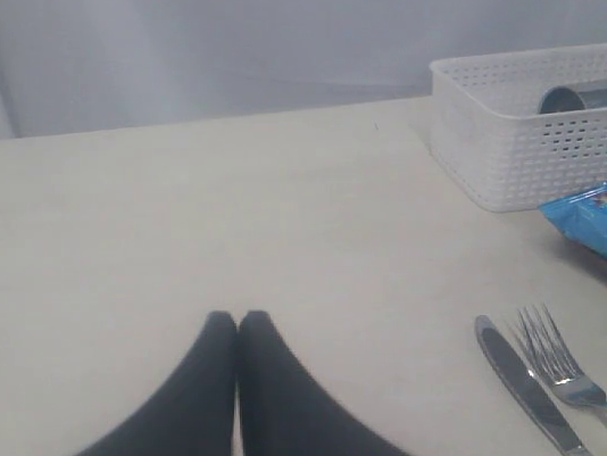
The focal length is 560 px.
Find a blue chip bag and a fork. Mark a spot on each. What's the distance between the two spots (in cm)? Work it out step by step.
Blue chip bag: pixel (578, 215), depth ≈ 38.9 cm
Fork: pixel (537, 334), depth ≈ 35.4 cm
Gap in the image plane ≈ 8.8 cm
Depth gap = 38.9 - 35.4 = 3.5 cm
Total distance = √(gap in the image plane² + depth gap²) = √(8.8² + 3.5²) = 9.5 cm
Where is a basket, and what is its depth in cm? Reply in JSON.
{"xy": [517, 159], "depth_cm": 44.5}
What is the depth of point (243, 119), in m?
0.69
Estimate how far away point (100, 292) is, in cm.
42.5
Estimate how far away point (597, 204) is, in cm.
38.7
